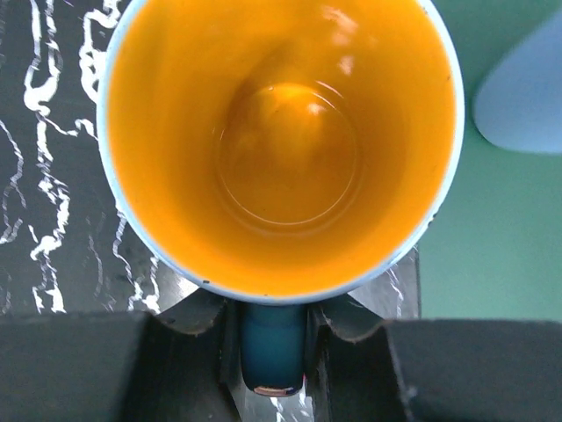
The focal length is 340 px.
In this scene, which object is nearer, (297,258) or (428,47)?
(428,47)

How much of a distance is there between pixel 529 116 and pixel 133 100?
0.616 feet

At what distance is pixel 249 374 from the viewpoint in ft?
0.340

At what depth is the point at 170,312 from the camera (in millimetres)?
80

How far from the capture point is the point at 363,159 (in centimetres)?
13.8

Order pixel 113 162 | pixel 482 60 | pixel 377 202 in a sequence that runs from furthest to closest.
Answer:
pixel 482 60 → pixel 377 202 → pixel 113 162

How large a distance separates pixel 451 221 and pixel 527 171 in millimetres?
62

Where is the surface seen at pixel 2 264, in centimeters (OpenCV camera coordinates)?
(-19.2, 3.4, 23.2)

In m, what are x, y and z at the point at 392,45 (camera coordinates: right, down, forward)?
(0.031, -0.047, 0.095)

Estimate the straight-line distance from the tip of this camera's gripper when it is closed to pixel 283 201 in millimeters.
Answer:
25

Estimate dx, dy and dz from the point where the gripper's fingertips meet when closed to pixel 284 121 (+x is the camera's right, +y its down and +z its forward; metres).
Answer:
(0.003, -0.060, 0.000)

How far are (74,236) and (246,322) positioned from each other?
19.1 cm

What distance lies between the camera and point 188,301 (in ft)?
0.290

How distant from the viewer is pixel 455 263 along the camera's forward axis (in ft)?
0.765

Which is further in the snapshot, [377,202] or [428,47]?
[377,202]

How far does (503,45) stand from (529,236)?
12.9 centimetres

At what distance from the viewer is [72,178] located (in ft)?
0.754

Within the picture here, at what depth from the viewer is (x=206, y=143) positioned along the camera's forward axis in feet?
0.446

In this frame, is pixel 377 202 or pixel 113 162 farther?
pixel 377 202

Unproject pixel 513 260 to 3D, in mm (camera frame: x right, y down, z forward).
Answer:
(159, 32, 233)

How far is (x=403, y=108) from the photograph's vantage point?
10.3 centimetres

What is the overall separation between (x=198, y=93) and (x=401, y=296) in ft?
0.620

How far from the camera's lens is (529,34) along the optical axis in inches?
8.90

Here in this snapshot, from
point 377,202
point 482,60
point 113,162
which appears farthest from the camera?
point 482,60

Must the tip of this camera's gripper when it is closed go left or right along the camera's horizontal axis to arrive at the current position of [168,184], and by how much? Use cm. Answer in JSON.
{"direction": "left", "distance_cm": 3.3}

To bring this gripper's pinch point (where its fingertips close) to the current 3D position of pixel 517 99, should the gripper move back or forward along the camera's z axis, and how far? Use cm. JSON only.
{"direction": "forward", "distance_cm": 2.7}

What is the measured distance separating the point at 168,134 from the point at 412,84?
0.074m
